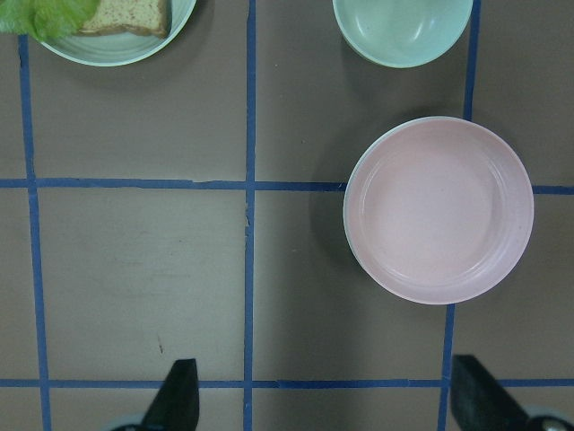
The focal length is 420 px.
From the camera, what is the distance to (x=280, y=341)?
0.496 meters

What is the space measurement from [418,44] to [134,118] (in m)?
0.315

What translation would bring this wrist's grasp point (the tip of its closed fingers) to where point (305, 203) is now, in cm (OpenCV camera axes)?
(0.6, -7.3, 31.4)

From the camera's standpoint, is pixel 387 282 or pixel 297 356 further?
pixel 297 356

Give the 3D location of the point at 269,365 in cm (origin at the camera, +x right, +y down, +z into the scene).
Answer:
(-2.4, 17.7, 49.9)

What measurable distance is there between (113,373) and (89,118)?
11.64 inches

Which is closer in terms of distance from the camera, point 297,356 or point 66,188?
point 66,188

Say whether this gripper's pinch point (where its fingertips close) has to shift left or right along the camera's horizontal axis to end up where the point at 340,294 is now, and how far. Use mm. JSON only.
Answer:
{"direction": "right", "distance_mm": 48}

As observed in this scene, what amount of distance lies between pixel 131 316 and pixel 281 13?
378 millimetres

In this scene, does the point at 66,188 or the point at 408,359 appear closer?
the point at 66,188

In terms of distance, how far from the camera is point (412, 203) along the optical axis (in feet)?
1.548

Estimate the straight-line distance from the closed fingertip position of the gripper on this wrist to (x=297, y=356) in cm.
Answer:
35.6

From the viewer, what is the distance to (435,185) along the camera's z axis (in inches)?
18.52

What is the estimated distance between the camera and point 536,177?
48.0 cm

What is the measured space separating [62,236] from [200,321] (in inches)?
7.20

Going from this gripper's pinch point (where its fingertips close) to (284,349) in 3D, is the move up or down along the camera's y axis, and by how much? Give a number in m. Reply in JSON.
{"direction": "down", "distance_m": 0.101}

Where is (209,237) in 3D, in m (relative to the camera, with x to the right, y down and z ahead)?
(-0.091, 0.023, 0.475)

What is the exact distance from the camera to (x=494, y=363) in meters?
0.510

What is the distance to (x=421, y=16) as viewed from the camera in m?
0.439

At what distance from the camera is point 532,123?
47.2 centimetres

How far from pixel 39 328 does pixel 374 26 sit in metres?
0.507

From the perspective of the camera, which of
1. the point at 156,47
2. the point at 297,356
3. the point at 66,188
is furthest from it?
the point at 297,356

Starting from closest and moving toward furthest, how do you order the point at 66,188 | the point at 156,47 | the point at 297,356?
the point at 156,47 → the point at 66,188 → the point at 297,356

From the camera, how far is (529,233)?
0.453 meters

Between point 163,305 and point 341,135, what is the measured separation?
28.3 centimetres

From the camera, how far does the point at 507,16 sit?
0.455 m

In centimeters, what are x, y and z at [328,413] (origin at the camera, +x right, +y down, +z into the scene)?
(4.8, 24.1, 51.0)
